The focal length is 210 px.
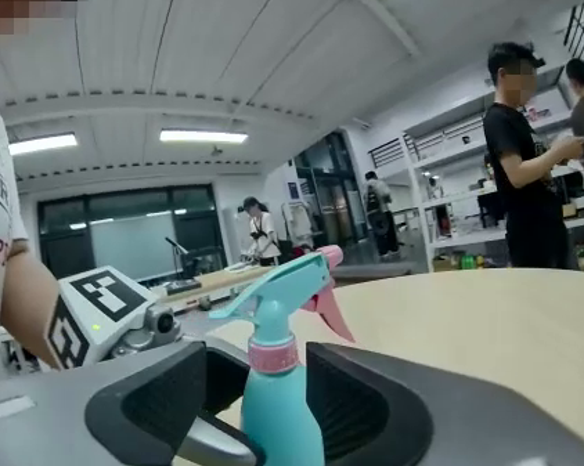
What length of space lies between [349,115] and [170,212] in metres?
3.753

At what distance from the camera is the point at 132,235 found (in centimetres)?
326.4

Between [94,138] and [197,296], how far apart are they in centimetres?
274.2

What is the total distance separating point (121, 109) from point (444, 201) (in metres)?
3.451

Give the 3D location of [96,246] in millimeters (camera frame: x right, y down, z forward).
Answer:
(-3524, 231, 2795)

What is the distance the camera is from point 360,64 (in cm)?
228.5

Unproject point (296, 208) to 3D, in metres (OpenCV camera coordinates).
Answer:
(0.124, -0.604, 5.117)

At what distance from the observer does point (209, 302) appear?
11.322ft

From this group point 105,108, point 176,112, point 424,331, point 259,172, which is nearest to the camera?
point 424,331

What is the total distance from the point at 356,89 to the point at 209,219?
3.678m

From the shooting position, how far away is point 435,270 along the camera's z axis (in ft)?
6.856

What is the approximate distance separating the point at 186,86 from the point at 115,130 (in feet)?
3.943

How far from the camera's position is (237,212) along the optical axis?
3877 millimetres

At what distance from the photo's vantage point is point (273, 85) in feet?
7.755

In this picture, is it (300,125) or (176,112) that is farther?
(300,125)

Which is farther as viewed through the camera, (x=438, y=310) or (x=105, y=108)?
(x=105, y=108)

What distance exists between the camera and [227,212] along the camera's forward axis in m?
4.005

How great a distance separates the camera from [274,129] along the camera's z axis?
3.427 meters

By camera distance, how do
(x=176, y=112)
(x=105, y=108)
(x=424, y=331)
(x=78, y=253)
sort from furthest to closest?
1. (x=78, y=253)
2. (x=176, y=112)
3. (x=105, y=108)
4. (x=424, y=331)

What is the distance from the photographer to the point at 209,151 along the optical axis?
356.6 cm

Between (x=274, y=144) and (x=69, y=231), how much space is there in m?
4.301

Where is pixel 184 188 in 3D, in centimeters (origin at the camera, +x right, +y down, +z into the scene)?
(-226.7, -97.5, 404.9)

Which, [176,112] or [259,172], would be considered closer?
[176,112]
